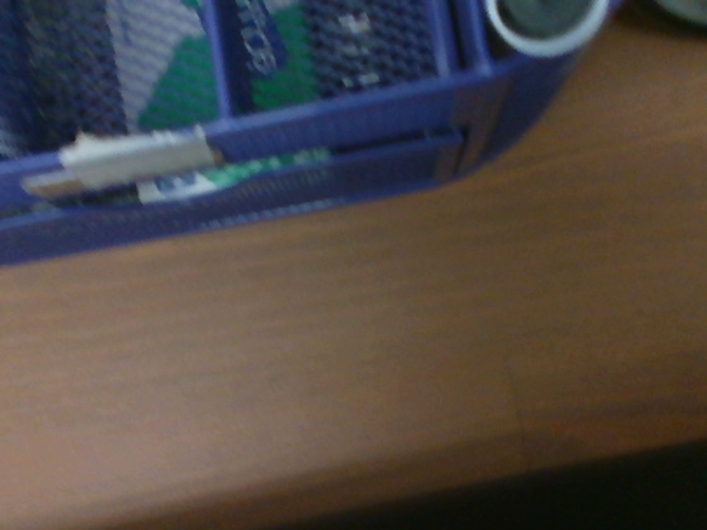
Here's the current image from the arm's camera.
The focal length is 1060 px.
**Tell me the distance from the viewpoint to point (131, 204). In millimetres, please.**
258 millimetres.

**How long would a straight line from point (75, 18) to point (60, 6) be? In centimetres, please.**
0.5 centimetres.

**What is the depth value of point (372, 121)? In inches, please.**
8.6 inches.

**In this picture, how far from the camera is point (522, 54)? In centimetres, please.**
18.9 centimetres.

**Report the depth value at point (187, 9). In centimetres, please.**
27.8 centimetres.

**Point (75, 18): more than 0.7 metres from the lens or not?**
No.

